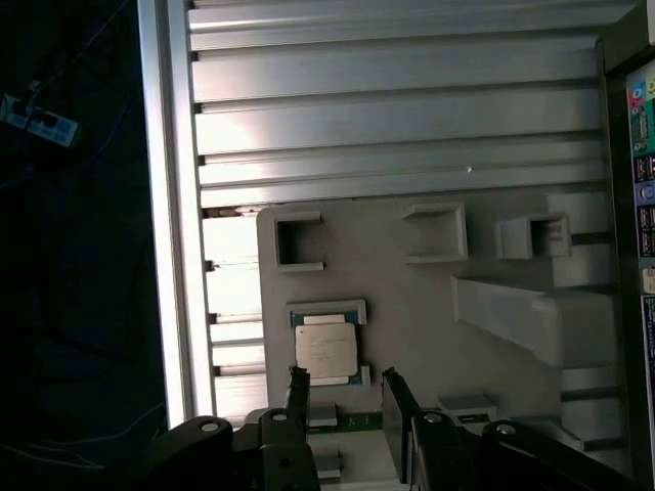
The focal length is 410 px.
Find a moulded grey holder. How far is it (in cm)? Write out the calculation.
Location: (524, 237)
Edges: (496, 240), (569, 233)
Size in pixels = √((569 - 496)² + (240 - 233)²) = 73 px
Physical size ≈ 4.8 cm
Depth = focal length × physical size / size in pixels = 410 × 4.8 / 73 = 27.0 cm
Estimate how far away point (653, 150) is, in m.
0.269
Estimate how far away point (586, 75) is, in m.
0.304
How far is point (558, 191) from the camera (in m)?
0.307
